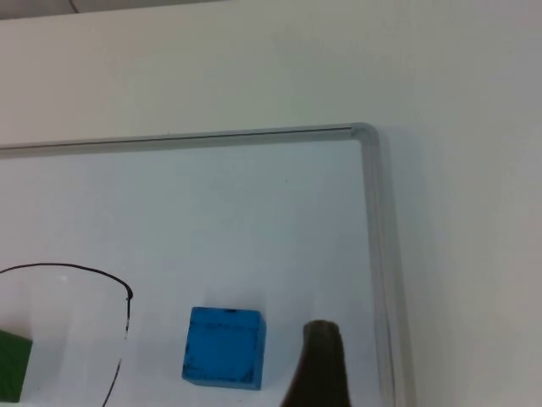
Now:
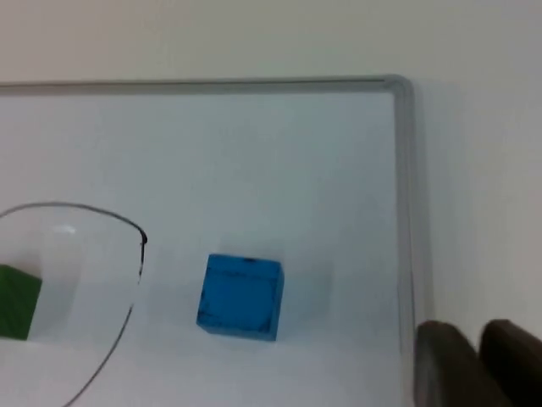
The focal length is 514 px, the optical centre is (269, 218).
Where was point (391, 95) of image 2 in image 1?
[358, 143]
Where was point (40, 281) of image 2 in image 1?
[30, 342]
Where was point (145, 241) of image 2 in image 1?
[130, 296]
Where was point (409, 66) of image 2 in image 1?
[374, 115]
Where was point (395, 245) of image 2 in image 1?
[370, 287]
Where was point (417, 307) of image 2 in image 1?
[395, 347]
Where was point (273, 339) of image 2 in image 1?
[258, 388]
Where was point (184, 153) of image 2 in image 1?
[165, 208]
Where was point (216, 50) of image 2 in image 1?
[193, 108]
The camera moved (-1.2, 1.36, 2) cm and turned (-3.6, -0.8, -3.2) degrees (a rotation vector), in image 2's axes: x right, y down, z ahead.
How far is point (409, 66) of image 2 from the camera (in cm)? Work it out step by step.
Same point in image 1: (374, 115)
Lens distortion: small
Without the rotation = (374, 115) rotated by (3.6, 0.8, 3.2) degrees = (390, 87)
Disparity in y = 87 - 66 = 21 px
Pixels from centre = 87 - 218 = -131 px
Depth = (focal length * move down - pixels from centre * move ahead) / disparity = (514 * 1.36 - (-131) * 2) / 21 = (699.04 - (-262)) / 21 = 961.04 / 21 = 45.8 cm
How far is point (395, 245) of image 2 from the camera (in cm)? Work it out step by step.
Same point in image 1: (370, 287)
Lens distortion: small
Without the rotation = (370, 287) rotated by (3.6, 0.8, 3.2) degrees = (374, 260)
Disparity in x = 374 - 395 = -21 px
Pixels from centre = 374 - 269 = 105 px
Depth = (focal length * move right - pixels from centre * move ahead) / disparity = (514 * (-1.2) - 105 * 2) / (-21) = (-616.8 - 210) / (-21) = -826.8 / (-21) = 39.4 cm
